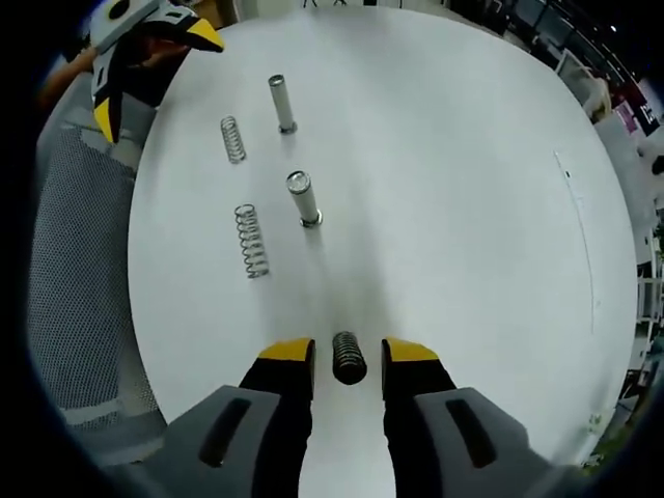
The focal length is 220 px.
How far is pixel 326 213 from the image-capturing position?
0.520 ft

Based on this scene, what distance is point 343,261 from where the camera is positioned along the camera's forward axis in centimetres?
15.2

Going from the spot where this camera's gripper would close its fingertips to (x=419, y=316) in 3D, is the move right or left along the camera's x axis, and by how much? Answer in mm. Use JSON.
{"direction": "right", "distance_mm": 53}

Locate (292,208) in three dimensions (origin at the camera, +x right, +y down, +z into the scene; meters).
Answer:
(-0.036, -0.029, 0.159)

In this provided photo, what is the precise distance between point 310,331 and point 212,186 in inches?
5.67

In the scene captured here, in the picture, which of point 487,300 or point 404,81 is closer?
point 487,300

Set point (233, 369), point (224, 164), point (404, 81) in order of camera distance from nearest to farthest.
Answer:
point (233, 369) < point (224, 164) < point (404, 81)

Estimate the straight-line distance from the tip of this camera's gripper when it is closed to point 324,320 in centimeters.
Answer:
2.6

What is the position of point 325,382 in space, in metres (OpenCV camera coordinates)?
(-0.011, 0.096, 0.134)

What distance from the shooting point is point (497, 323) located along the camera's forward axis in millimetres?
144

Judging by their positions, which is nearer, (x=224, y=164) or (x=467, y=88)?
(x=224, y=164)

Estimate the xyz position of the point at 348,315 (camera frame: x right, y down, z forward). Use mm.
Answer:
(5, 47, 144)

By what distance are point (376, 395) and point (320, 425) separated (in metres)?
0.050

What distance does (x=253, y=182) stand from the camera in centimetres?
16.3

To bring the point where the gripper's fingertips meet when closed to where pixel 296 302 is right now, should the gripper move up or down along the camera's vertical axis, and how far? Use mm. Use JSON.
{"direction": "up", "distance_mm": 24}

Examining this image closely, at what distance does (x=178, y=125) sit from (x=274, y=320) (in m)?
0.248

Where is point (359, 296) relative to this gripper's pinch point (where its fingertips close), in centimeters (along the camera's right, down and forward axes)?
(0.9, -2.8, 2.2)

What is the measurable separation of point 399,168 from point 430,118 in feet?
0.262

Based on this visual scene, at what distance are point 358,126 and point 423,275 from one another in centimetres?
13.9

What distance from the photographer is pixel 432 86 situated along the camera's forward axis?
197mm

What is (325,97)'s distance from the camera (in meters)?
0.185

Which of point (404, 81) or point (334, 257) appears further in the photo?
point (404, 81)

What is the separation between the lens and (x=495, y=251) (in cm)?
15.7

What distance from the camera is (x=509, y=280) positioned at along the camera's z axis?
0.152 m

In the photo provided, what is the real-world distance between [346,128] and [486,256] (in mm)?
165

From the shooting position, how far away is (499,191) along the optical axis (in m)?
0.170

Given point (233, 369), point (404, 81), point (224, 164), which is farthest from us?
point (404, 81)
